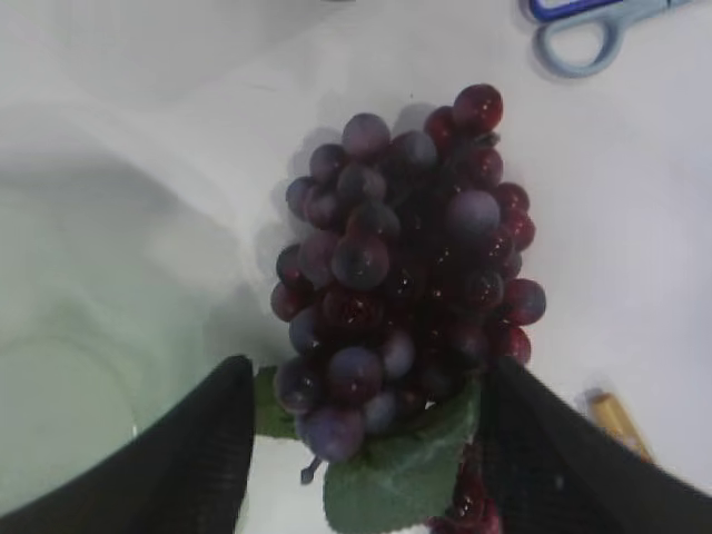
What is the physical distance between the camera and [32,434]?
0.26 metres

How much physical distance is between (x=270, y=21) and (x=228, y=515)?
0.22 meters

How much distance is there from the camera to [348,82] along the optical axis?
251 millimetres

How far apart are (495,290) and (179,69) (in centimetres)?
17.7

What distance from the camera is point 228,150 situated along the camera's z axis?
0.26 meters

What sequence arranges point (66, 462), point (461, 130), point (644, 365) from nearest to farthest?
point (461, 130) → point (644, 365) → point (66, 462)

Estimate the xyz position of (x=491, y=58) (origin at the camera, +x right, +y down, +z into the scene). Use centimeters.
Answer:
(6.0, -8.5, 24.5)

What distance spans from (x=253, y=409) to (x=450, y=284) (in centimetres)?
9.6

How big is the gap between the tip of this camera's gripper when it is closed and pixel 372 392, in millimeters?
58

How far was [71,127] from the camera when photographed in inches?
10.32

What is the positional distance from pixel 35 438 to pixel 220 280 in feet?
0.38

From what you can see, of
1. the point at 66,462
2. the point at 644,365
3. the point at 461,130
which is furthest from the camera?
the point at 66,462

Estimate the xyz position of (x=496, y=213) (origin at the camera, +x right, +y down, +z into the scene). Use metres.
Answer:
(0.048, -0.012, 0.190)

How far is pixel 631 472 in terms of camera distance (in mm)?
75

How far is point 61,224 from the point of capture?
0.853ft

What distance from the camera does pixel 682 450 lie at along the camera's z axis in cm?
23.5

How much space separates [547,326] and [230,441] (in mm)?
176

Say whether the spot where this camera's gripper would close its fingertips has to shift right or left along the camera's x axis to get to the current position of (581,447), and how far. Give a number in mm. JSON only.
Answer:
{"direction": "right", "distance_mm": 31}

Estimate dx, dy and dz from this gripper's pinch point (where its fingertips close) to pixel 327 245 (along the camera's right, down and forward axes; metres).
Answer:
(-0.012, -0.033, 0.062)

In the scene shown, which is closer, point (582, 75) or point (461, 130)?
point (461, 130)

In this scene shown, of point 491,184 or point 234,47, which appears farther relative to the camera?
point 234,47

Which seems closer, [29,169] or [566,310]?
[566,310]

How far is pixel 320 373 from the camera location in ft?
0.59

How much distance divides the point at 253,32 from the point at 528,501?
230 mm

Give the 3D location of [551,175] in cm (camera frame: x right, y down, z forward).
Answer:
(8.5, -3.2, 24.2)

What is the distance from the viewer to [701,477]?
234 mm

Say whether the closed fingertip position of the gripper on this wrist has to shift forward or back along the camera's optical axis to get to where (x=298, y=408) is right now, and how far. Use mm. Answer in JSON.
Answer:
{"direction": "forward", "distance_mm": 57}
